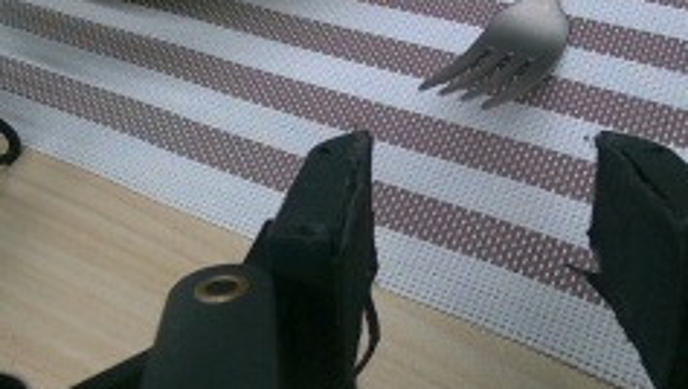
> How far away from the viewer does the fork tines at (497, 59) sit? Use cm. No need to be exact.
About 17 centimeters.
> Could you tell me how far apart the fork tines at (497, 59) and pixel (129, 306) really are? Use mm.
About 115 millimeters.
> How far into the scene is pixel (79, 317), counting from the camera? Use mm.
About 170 millimeters.
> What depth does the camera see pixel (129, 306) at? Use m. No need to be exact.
About 0.17 meters.
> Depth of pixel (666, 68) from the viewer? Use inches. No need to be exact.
About 6 inches.
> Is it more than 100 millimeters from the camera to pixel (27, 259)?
Yes.
